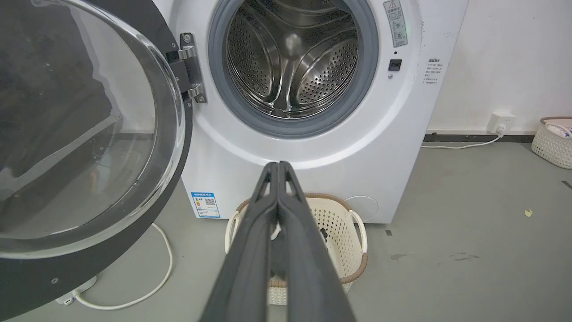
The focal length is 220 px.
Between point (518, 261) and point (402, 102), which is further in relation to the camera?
point (518, 261)

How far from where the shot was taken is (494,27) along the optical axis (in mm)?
798

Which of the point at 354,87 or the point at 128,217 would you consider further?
the point at 354,87

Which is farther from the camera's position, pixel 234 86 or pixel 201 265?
pixel 201 265

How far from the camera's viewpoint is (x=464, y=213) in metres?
0.710

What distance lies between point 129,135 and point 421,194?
2.928 feet

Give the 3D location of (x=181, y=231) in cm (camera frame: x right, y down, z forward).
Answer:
(-32.8, 24.2, 68.6)

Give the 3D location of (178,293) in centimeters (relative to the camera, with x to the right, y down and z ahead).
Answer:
(-26.6, 34.4, 53.1)

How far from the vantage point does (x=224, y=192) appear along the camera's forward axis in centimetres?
61.7

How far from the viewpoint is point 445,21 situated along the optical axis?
0.363 m

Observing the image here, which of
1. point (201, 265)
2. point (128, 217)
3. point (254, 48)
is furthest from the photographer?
point (201, 265)

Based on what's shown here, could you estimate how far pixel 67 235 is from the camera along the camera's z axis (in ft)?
0.821

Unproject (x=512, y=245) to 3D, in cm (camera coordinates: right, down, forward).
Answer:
(67.2, 26.5, 60.4)

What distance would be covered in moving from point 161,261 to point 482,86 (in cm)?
140.2

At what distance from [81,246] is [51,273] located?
111mm

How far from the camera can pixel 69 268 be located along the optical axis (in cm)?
29.4

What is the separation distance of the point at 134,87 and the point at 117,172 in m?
0.135

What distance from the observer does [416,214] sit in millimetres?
720

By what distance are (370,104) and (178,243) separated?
0.656 m

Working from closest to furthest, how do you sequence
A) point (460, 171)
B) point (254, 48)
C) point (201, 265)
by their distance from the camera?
point (254, 48) → point (201, 265) → point (460, 171)

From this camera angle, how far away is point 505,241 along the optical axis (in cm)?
61.6

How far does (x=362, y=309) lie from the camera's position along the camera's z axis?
1.620 feet

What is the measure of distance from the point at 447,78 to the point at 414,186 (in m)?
0.504
